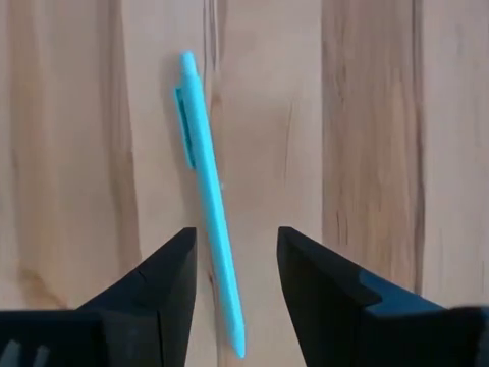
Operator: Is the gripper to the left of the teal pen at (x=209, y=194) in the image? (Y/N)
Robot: N
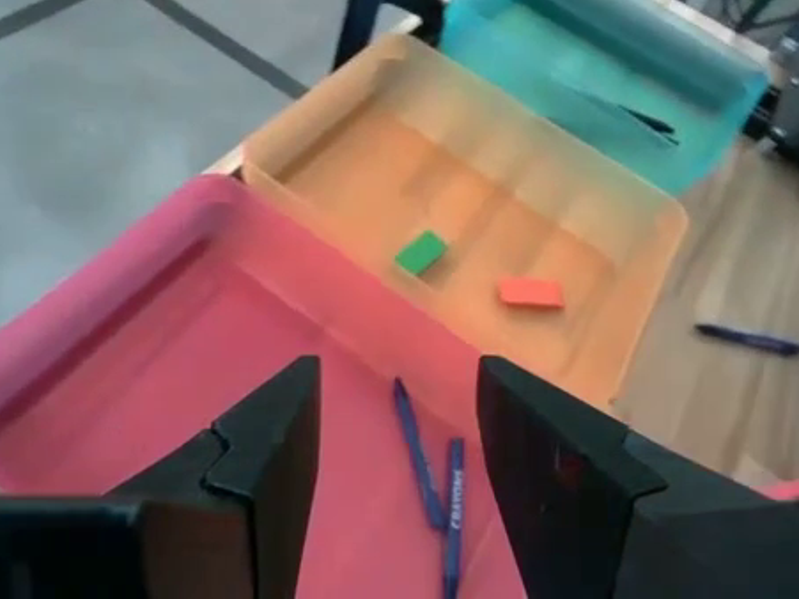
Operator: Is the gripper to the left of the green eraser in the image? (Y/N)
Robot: Y
